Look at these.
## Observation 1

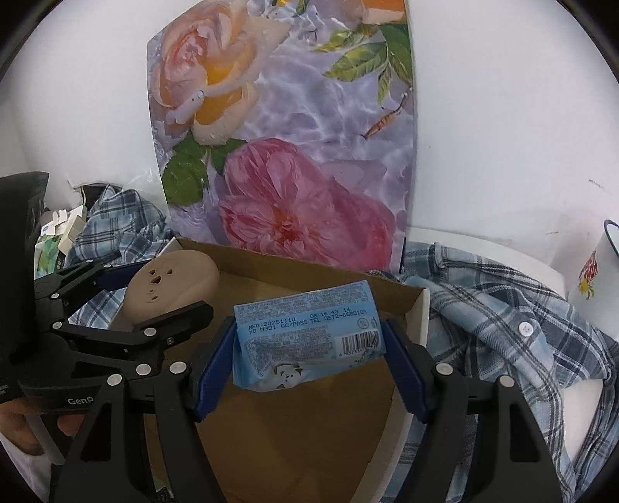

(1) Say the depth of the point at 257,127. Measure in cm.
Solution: Close to 17.3 centimetres.
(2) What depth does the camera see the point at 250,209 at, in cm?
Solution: Somewhere near 22.2 centimetres.
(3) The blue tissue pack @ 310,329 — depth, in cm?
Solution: 10.0 centimetres, roughly.
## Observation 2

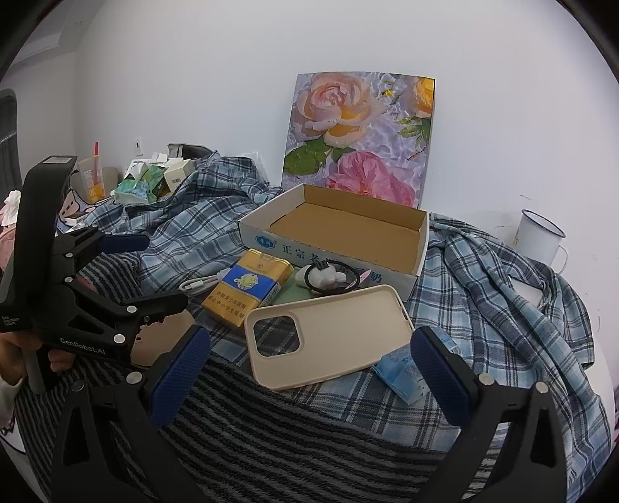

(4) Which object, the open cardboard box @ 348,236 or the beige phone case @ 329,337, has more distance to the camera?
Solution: I think the open cardboard box.
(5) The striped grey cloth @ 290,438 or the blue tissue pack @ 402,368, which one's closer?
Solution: the striped grey cloth
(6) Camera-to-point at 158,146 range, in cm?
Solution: It's 74.6 centimetres away.
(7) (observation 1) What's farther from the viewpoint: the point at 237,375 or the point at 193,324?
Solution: The point at 193,324 is deeper.
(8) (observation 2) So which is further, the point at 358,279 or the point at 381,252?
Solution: Looks like the point at 381,252.
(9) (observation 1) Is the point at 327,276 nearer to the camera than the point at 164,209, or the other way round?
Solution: It's the point at 327,276.
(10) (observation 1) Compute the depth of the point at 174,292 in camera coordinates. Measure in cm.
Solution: Roughly 13.9 centimetres.
